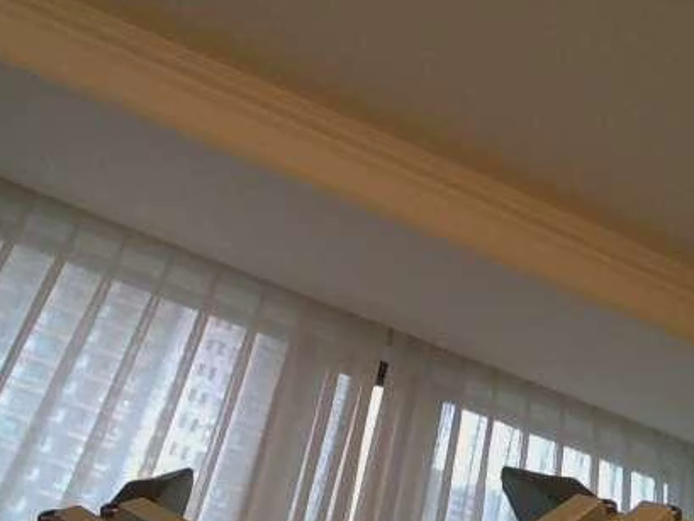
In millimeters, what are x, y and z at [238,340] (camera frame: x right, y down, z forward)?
(-417, 305, 2520)

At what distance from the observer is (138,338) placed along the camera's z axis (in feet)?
7.820

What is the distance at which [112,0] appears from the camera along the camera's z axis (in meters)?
1.790

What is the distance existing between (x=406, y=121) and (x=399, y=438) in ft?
4.218

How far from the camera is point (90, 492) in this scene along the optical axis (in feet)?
6.865

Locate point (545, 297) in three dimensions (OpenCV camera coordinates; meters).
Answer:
(0.596, 0.115, 2.039)

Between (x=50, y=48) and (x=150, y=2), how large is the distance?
291mm

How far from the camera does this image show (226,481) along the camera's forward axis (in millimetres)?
2271

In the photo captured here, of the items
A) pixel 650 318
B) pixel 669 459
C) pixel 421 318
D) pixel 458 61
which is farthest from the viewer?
pixel 669 459

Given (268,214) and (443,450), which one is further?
(443,450)

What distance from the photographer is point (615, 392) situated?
2.499 meters

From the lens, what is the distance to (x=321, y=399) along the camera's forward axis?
253.6cm

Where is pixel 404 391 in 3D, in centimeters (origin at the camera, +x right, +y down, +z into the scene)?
(23.1, 53.1, 268.5)

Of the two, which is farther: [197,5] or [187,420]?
[187,420]

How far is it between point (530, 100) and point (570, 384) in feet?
4.115

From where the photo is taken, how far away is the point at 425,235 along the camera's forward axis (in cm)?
191.9

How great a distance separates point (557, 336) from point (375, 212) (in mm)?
807

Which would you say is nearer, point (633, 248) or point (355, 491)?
point (633, 248)

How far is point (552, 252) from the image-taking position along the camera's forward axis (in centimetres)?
200.4

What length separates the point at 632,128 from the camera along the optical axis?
5.674ft

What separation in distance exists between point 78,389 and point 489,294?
55.87 inches

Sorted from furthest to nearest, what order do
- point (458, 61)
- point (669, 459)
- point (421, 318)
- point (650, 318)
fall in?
point (669, 459)
point (421, 318)
point (650, 318)
point (458, 61)

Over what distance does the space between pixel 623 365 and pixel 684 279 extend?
0.368m
